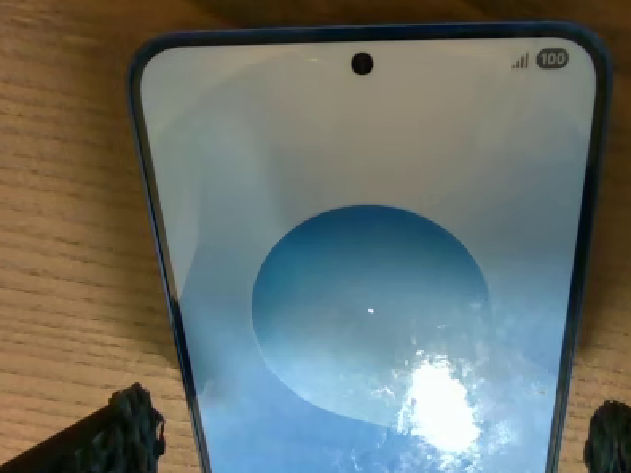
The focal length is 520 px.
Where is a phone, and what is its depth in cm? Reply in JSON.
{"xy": [373, 155], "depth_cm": 8.3}
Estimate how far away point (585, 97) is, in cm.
7.8
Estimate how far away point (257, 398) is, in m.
0.10
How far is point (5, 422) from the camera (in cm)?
11.7
